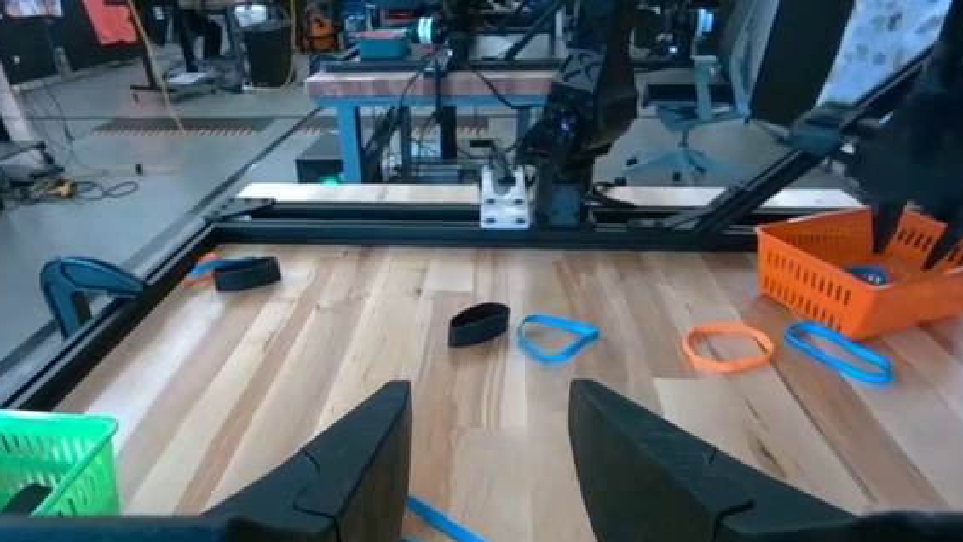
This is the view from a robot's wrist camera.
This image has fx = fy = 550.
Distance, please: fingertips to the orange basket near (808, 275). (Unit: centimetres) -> 41.1 centimetres
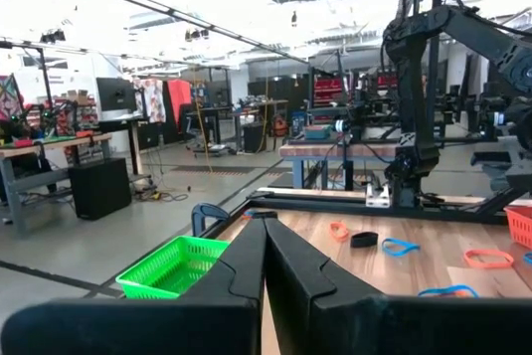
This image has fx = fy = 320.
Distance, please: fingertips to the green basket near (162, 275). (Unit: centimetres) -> 42.7 centimetres
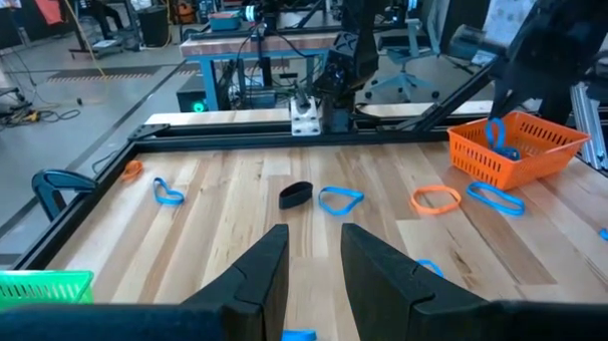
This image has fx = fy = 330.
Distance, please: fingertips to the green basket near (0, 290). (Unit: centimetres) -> 32.9 centimetres
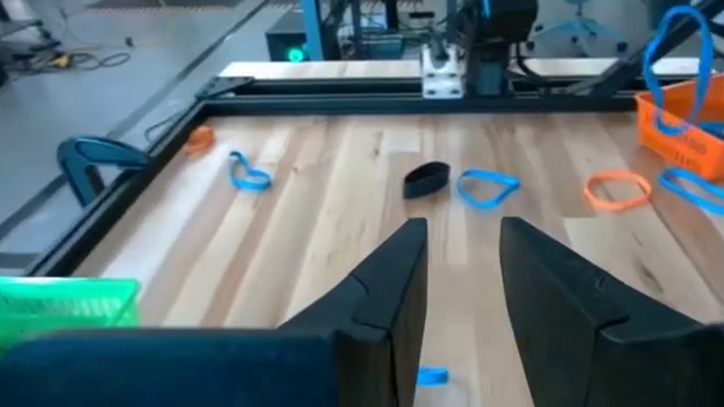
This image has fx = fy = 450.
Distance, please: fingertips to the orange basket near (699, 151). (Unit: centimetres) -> 40.8 centimetres
